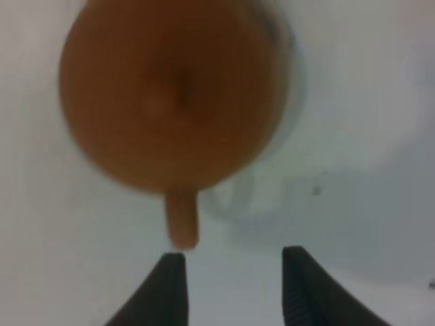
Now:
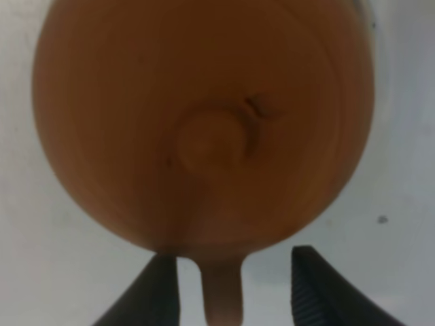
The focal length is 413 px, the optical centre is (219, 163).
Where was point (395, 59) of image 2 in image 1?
[305, 54]
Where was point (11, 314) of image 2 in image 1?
[30, 270]
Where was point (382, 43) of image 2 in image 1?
[294, 43]
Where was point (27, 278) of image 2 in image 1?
[43, 238]
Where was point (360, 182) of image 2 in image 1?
[293, 149]
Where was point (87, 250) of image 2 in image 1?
[89, 212]
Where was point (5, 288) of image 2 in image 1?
[26, 246]
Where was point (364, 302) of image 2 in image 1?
on the gripper
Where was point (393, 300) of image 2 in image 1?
[335, 249]
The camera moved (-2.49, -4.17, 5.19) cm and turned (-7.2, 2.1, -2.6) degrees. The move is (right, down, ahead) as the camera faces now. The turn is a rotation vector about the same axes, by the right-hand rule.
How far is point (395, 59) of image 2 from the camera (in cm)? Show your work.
In image 1: (305, 54)
Lens distortion: small
With the camera's turn undone = (305, 54) rotated by (7.2, -2.1, 2.6) degrees = (299, 1)
Shift in x = 299 − 395 = -96 px
Pixels from centre = 299 − 219 = 80 px
Depth = (focal length × move right − pixels from centre × move ahead) ÷ shift = (413 × (-2.49) − 80 × 5.19) ÷ (-96) = (-1028.37 − 415.2) ÷ (-96) = -1443.57 ÷ (-96) = 15.0 cm
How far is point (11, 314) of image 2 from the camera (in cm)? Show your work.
In image 1: (30, 270)
Lens distortion: small
With the camera's turn undone = (30, 270) rotated by (7.2, -2.1, 2.6) degrees = (12, 209)
Shift in y = 209 − 314 = -105 px
Pixels from centre = 209 − 163 = 46 px
Depth = (focal length × move down − pixels from centre × move ahead) ÷ shift = (413 × (-4.17) − 46 × 5.19) ÷ (-105) = (-1722.21 − 238.74) ÷ (-105) = -1960.95 ÷ (-105) = 18.7 cm
